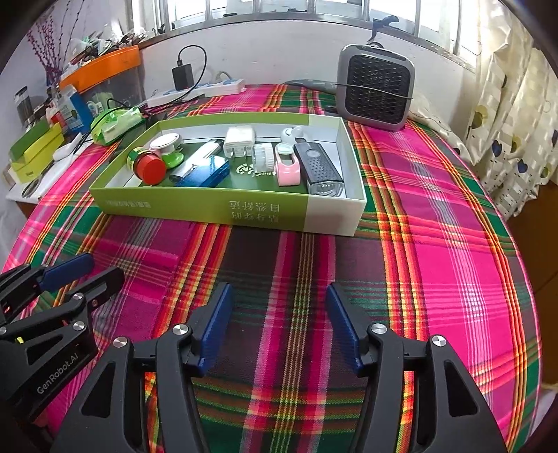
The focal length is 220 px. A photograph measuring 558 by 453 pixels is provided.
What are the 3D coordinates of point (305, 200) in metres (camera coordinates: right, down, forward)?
(0.017, -0.020, 0.128)

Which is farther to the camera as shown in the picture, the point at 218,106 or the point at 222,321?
the point at 218,106

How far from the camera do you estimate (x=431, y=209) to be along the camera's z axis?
0.556 ft

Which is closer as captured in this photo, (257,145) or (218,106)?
(257,145)

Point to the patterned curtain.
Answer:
(505, 122)

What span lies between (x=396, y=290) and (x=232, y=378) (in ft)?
0.372

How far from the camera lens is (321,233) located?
151 mm

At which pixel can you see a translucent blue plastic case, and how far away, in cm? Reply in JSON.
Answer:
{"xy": [206, 174], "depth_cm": 17.1}

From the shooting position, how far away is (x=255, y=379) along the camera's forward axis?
9.3 cm

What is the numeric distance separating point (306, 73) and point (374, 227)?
49.8 cm

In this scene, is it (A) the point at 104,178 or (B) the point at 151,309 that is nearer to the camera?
(B) the point at 151,309

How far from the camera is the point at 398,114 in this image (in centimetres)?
24.5

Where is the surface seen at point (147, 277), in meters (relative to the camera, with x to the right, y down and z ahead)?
(-0.092, 0.031, 0.130)

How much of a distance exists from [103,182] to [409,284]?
283 millimetres

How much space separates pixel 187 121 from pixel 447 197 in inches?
12.82

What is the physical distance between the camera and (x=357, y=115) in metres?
0.269

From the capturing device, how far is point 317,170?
0.528 ft

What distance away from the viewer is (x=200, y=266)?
0.137 meters

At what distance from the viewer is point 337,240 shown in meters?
0.149
